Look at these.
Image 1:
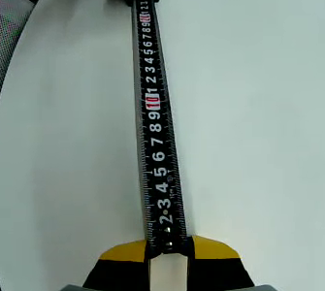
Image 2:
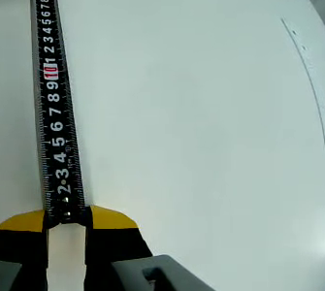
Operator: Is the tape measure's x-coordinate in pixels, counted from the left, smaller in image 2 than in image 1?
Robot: yes
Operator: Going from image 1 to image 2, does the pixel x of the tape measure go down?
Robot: yes
